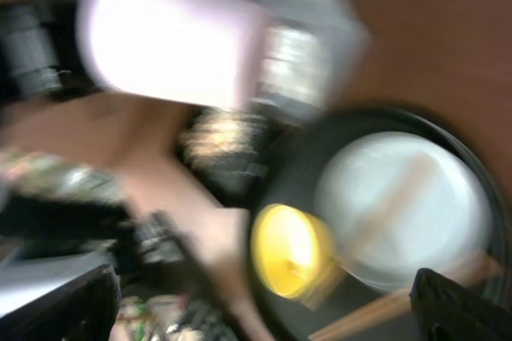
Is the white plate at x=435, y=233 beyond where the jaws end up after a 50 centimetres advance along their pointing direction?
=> No
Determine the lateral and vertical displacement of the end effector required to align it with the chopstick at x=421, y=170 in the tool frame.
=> To line the gripper up with the chopstick at x=421, y=170 in its own frame, it should move 19.1 centimetres to the right and 8.5 centimetres down.
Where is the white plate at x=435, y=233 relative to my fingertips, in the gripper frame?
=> The gripper should go 19.5 centimetres to the right, 14.0 centimetres down and 21.8 centimetres forward.
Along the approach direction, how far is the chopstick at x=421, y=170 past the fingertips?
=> 27.1 centimetres forward.
